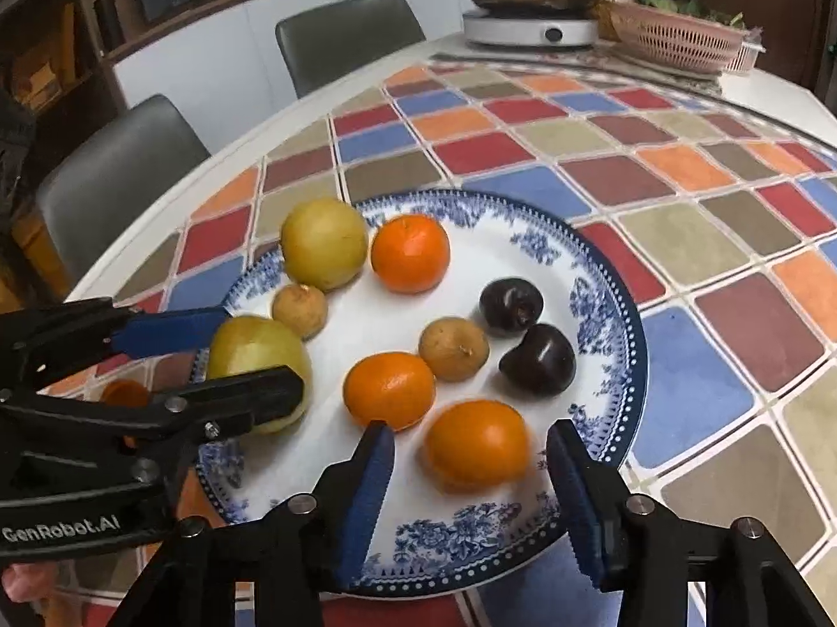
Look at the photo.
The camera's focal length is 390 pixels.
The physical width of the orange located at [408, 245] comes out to 38 millimeters.
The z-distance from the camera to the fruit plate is 116 millimeters.
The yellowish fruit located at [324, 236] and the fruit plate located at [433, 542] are 142 millimeters apart.
